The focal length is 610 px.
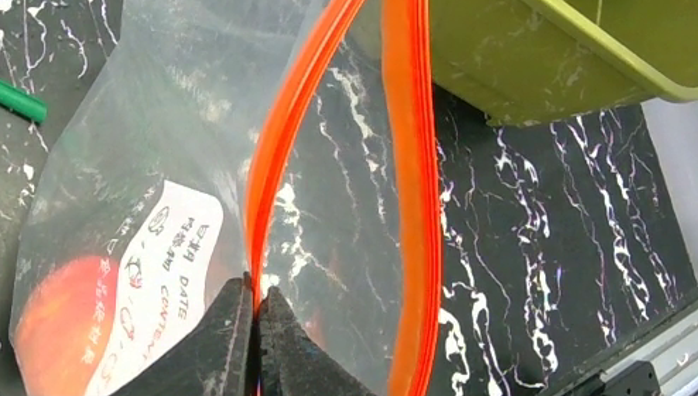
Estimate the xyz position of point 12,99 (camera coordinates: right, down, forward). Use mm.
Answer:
(-201, -59, 343)

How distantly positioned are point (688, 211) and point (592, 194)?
163 mm

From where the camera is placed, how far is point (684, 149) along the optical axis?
0.742 m

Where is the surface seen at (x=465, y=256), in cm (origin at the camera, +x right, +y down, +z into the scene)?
(9.8, 5.1, 54.4)

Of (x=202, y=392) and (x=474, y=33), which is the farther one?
(x=474, y=33)

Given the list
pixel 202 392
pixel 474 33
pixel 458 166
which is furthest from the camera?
pixel 458 166

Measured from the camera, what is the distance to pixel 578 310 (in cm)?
62.0

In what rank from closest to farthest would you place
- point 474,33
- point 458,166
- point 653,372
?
point 474,33
point 458,166
point 653,372

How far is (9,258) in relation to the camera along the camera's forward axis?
335 mm

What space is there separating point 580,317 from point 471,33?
31.9cm

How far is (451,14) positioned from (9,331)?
34.7 cm

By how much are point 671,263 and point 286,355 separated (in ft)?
2.384

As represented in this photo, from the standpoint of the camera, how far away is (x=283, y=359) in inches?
3.64

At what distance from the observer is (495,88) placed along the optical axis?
1.668ft

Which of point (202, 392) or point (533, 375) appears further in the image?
point (533, 375)

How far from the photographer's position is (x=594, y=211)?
2.161ft

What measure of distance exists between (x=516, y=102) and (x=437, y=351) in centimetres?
21.3

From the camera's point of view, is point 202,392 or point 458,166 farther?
point 458,166

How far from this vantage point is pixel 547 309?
59.4 centimetres

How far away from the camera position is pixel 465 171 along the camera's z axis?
0.561 m

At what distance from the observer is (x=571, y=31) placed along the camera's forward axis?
1.338ft

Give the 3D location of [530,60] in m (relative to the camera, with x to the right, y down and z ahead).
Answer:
(0.126, -0.097, 0.455)

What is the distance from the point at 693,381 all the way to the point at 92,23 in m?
0.699
